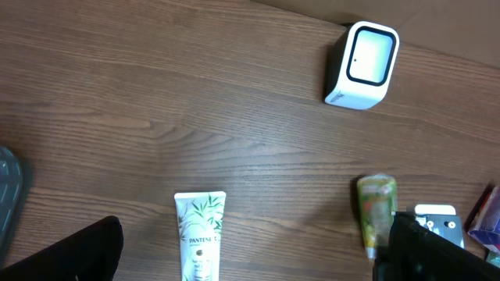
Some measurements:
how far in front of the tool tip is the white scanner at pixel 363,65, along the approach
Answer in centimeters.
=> 34.1 centimeters
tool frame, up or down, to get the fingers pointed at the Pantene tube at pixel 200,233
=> Down
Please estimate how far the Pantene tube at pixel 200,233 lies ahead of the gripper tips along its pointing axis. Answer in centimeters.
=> 20.0 centimeters
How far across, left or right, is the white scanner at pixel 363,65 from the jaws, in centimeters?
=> Right: 17.7 centimeters
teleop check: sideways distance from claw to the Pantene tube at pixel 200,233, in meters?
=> Left: 0.074 meters
